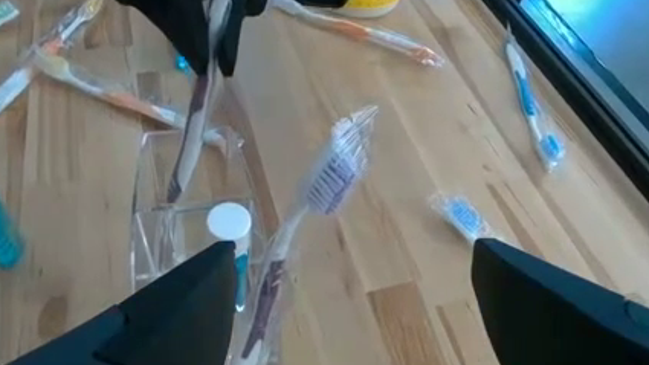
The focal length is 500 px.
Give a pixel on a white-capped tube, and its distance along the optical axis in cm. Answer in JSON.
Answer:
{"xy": [228, 222], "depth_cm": 25.2}

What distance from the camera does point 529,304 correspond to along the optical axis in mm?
84

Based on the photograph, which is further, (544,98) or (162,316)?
(544,98)

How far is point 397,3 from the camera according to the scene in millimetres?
567

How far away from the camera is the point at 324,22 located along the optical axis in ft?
1.70

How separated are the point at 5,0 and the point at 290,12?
0.28 metres

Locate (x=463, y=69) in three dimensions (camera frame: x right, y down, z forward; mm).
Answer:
(143, -117, 508)

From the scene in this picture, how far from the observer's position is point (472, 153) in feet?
1.44

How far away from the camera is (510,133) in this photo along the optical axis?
1.509 feet

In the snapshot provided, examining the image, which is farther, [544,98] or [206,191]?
[544,98]

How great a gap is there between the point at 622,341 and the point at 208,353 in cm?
6.3

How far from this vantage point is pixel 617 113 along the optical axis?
47.1 centimetres

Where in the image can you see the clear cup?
[173, 252]

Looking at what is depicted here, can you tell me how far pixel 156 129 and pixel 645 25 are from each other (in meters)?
2.69

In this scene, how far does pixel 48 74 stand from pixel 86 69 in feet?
0.10

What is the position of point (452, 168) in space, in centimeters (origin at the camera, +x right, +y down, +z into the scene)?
(11.0, -1.2, 42.4)

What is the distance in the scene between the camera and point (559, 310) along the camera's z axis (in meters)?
0.08

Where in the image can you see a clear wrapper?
(219, 5)

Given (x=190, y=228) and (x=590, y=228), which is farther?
(x=590, y=228)

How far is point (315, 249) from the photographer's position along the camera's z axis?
359mm
